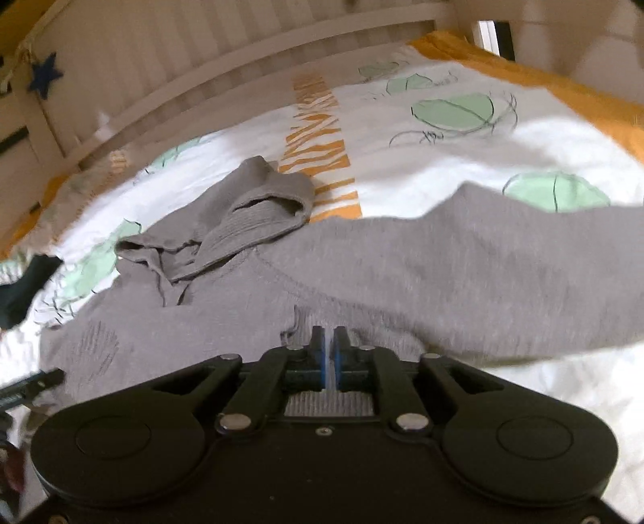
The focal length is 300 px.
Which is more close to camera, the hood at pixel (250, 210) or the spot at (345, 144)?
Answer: the hood at pixel (250, 210)
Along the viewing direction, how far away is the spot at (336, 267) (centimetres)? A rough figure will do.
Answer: ~21 centimetres
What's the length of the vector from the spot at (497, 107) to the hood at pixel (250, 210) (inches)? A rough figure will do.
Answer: ~14 inches
